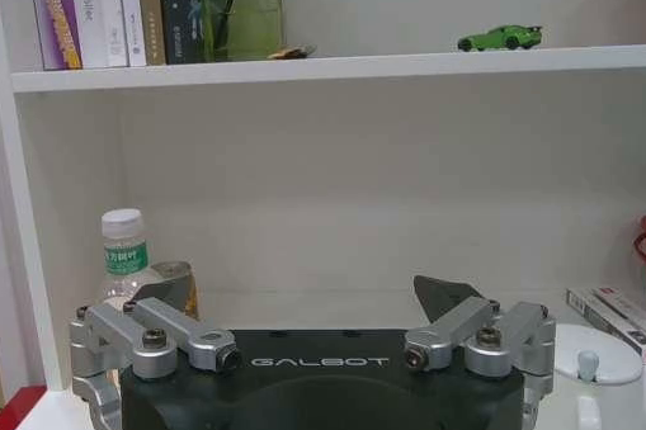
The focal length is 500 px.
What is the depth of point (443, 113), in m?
0.68
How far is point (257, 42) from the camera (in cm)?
55.6
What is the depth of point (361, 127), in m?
0.70
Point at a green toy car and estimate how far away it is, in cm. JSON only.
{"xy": [500, 37], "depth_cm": 50.3}
